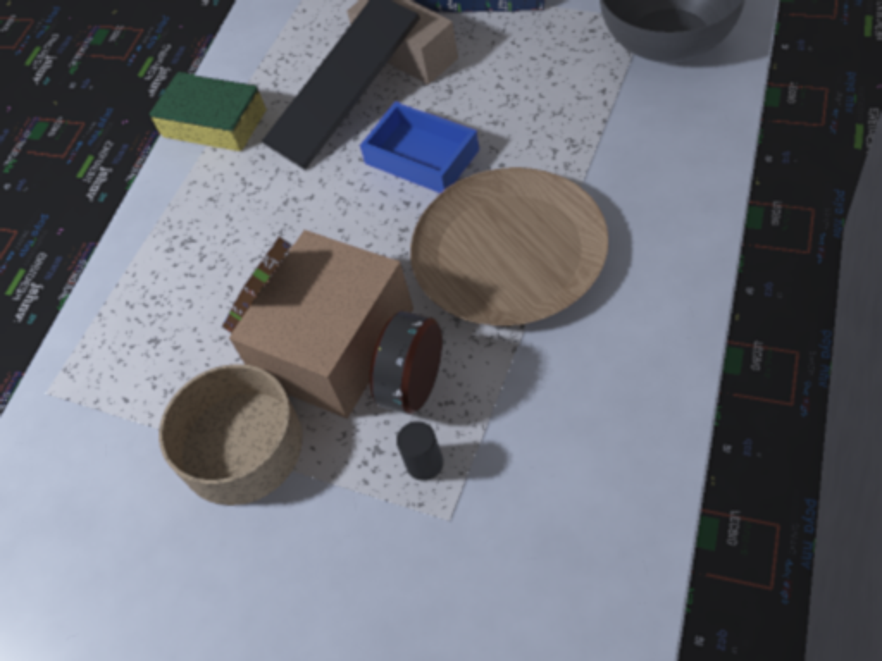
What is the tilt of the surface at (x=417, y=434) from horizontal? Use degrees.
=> 0
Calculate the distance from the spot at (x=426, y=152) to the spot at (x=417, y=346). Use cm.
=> 29.6
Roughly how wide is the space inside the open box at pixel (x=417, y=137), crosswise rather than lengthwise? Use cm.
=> 5.8
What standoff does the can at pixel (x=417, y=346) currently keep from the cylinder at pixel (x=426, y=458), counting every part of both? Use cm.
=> 1.7
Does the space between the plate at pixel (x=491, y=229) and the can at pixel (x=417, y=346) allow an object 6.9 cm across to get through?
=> no
